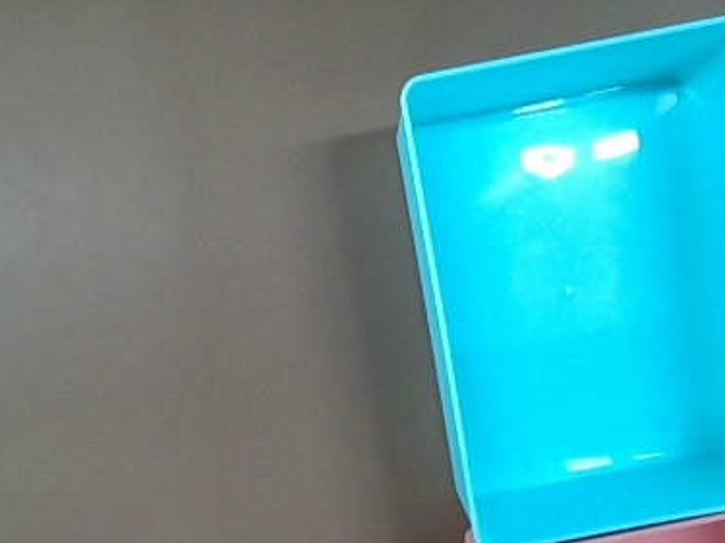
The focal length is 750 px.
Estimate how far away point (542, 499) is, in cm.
57.4
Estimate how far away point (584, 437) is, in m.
0.599
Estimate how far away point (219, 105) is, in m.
0.574
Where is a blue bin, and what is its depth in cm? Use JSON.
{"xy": [600, 186], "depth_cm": 57.8}
